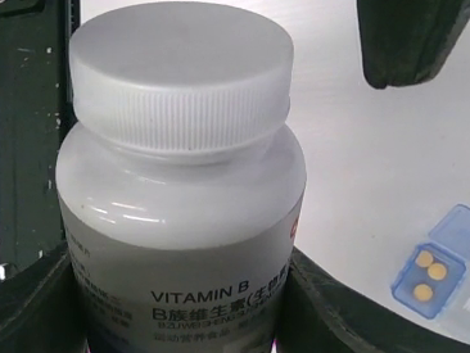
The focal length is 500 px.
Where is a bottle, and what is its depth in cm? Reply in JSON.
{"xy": [181, 170], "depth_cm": 8.2}
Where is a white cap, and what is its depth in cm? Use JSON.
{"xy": [176, 78], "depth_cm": 7.5}
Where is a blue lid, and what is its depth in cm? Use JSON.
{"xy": [466, 232], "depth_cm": 26.7}
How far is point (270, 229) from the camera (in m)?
0.09
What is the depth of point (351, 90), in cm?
32.6
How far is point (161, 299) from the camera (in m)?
0.09
